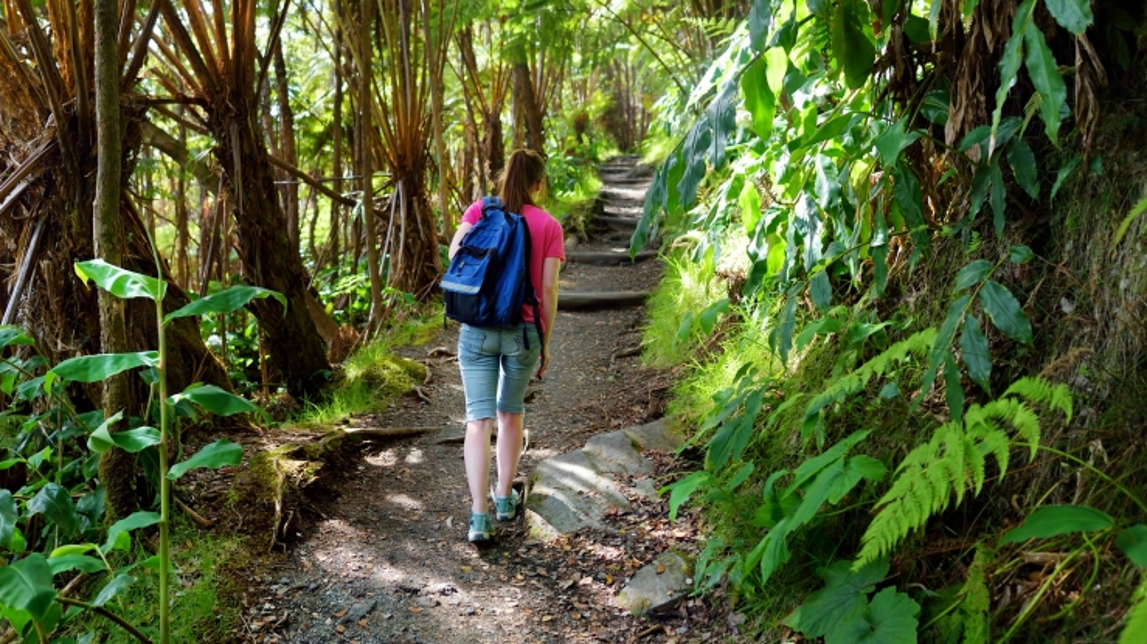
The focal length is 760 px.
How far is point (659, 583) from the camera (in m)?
2.424
